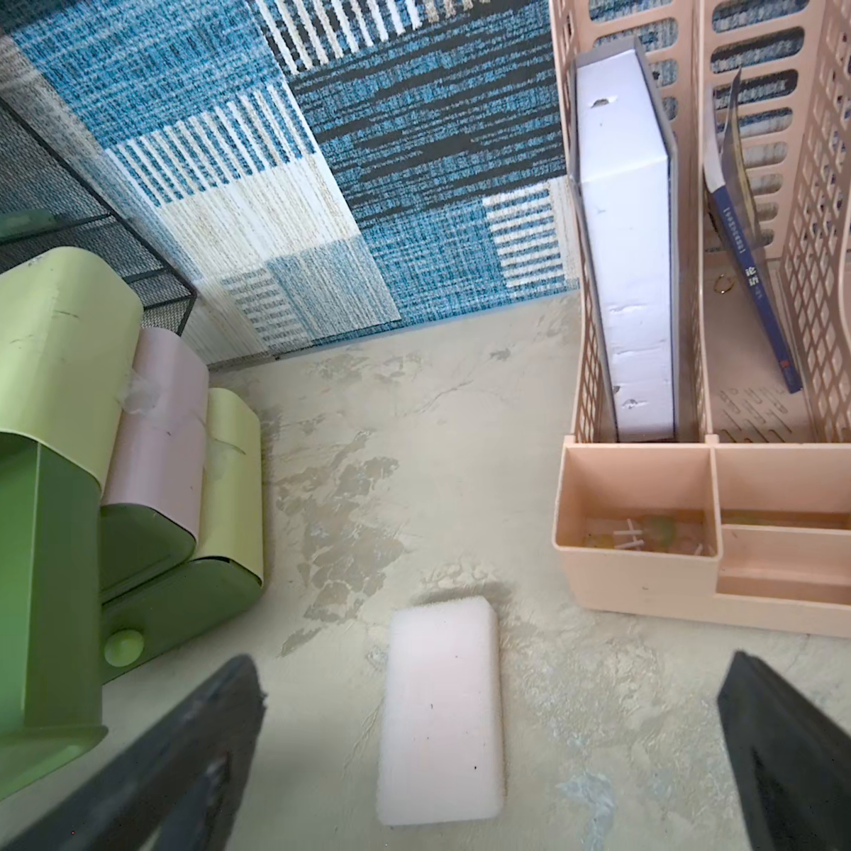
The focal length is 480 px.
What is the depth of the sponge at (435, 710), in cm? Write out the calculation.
Actual size ≈ 7.5 cm
Edge pixels: (382, 713), (500, 708)
Size in the image = sqrt((500 - 382)^2 + (713 - 708)^2) = 118 px
Distance from the camera = focal length * actual size / size in the image = 480 * 7.5 / 118 = 30.5 cm
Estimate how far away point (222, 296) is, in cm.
59.8
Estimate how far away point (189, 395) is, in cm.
40.9
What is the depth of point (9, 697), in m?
0.197
